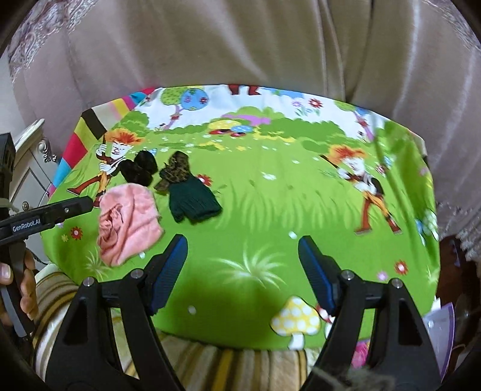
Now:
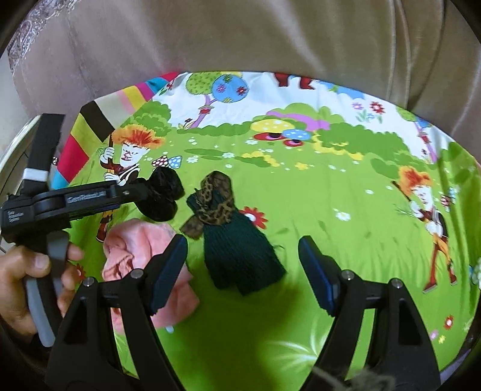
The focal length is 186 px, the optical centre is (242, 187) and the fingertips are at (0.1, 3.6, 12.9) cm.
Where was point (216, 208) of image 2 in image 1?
[177, 170]
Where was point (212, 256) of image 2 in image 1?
[173, 201]
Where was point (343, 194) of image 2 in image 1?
[271, 164]
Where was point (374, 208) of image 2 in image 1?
[298, 172]
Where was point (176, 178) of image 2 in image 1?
[152, 157]
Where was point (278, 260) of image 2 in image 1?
[216, 201]
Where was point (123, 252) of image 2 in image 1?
[114, 202]
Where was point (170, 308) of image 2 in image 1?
[143, 237]
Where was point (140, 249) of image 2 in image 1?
[127, 199]
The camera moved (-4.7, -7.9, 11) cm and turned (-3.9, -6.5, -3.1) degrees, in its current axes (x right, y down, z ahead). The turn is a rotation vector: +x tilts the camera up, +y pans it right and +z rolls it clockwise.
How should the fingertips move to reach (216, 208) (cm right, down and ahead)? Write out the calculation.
Match in image 1: (177, 170)
Lens distortion: small
With the camera's turn undone = (177, 170) rotated by (3.9, 6.5, 3.1) degrees = (201, 155)
Disparity in y = 155 - 208 = -53 px
Pixels from centre = 155 - 187 = -32 px
Depth = (focal length * move down - pixels from centre * move ahead) / disparity = (186 * (-7.9) - (-32) * 11) / (-53) = (-1469.4 - (-352)) / (-53) = -1117.4 / (-53) = 21.1 cm
Right of the camera = (x - centre x) * depth / focal length = (216 - 242) * 21.1 / 186 = -2.9 cm
Down from the camera = (y - centre y) * depth / focal length = (208 - 187) * 21.1 / 186 = 2.4 cm
Offset = (right, down, depth) - fingertips = (-2.9, 2.4, 21.1) - (0.1, 3.6, 12.9) = (-3.0, -1.2, 8.2) cm
Would the fingertips close on that exact spot? no
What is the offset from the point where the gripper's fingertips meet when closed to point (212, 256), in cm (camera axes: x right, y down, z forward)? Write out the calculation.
Match in image 1: (173, 201)
Lens distortion: small
With the camera's turn undone = (173, 201) rotated by (3.9, 6.5, 3.1) degrees = (196, 185)
Disparity in y = 185 - 256 = -71 px
Pixels from centre = 185 - 187 = -2 px
Depth = (focal length * move down - pixels from centre * move ahead) / disparity = (186 * (-7.9) - (-2) * 11) / (-71) = (-1469.4 - (-22)) / (-71) = -1447.4 / (-71) = 20.4 cm
Right of the camera ≈ -3.6 cm
Down from the camera ≈ 8.0 cm
Offset = (right, down, depth) - fingertips = (-3.6, 8.0, 20.4) - (0.1, 3.6, 12.9) = (-3.7, 4.4, 7.5) cm
Would the fingertips close on that exact spot? no
